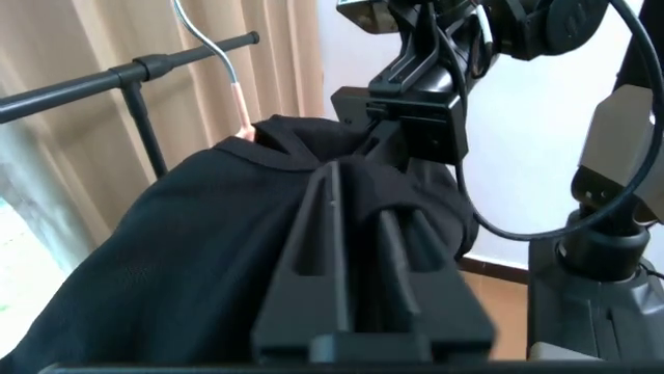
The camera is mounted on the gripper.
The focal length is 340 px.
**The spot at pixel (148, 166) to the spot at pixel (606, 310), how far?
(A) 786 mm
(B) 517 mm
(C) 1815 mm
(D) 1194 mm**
A

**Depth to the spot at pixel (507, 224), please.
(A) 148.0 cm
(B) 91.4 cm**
A

